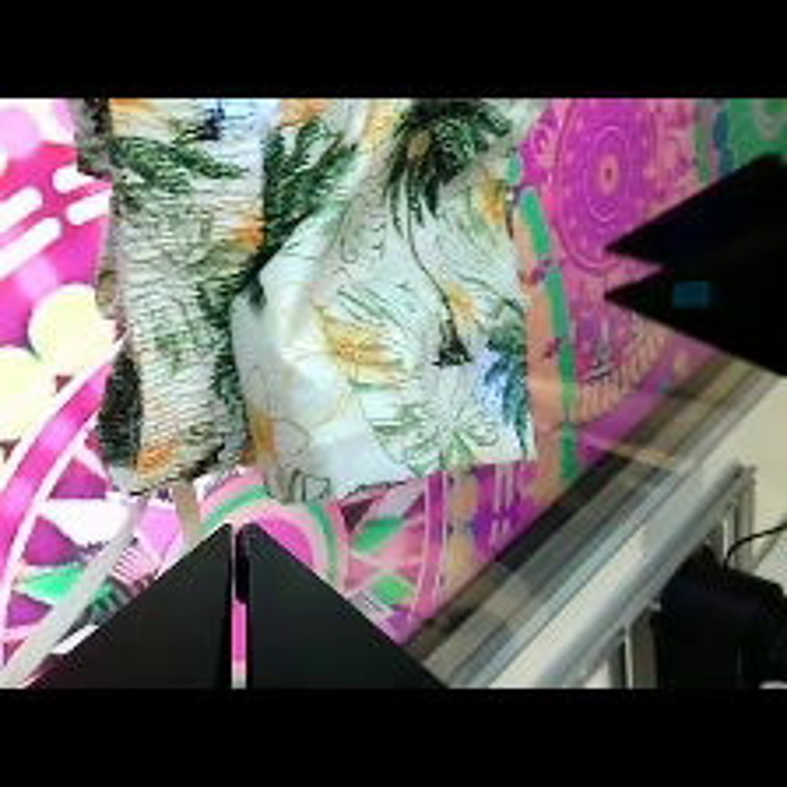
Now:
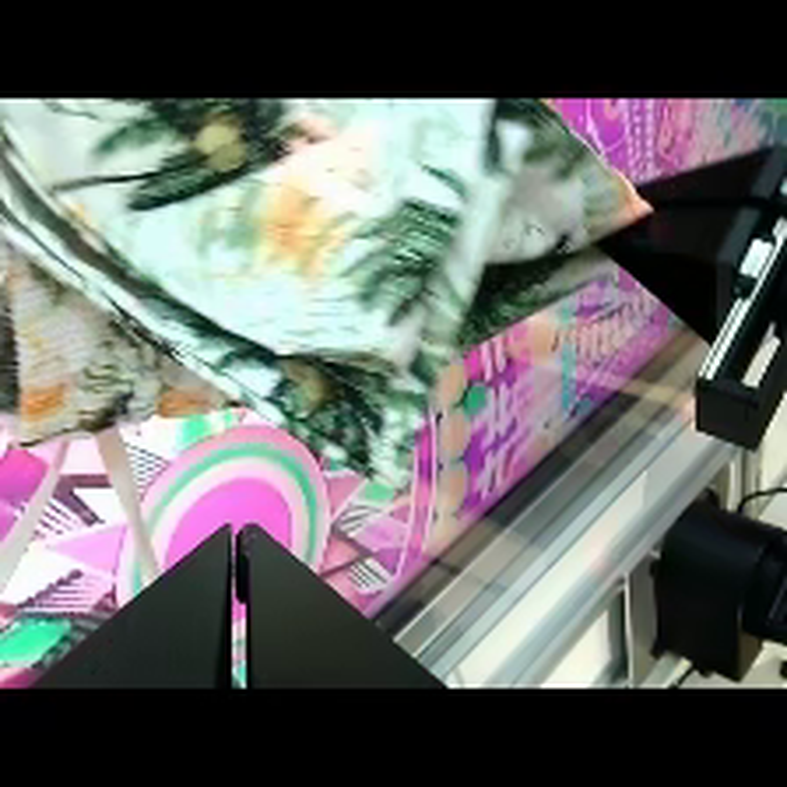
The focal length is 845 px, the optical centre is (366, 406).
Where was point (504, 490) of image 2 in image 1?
[509, 537]
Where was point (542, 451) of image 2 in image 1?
[545, 503]
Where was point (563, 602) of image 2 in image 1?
[567, 653]
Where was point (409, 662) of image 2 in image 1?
on the gripper
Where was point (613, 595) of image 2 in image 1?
[614, 646]
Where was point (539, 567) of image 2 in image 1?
[543, 617]
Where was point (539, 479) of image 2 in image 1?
[542, 531]
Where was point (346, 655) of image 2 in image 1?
on the gripper
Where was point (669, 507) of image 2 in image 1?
[666, 561]
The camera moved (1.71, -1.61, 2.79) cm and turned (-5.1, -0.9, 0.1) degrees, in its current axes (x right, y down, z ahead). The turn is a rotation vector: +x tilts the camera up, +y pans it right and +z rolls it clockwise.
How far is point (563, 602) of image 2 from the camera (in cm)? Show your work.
Same point in image 1: (567, 653)
Lens distortion: small
Without the rotation = (567, 653) rotated by (5.1, 0.9, -0.1) degrees = (577, 574)
Parallax in y = 574 - 602 = -28 px
Pixels from centre = 574 - 406 = 168 px
Depth = (focal length × move down - pixels from centre × move ahead) / parallax = (845 × (-1.61) - 168 × 2.79) / (-28) = (-1360.45 - 468.72) / (-28) = -1829.17 / (-28) = 65.3 cm
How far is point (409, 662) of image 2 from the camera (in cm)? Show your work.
Same point in image 1: it moves with the camera, so can't triangulate
Depth by eye ≈ 10.7 cm
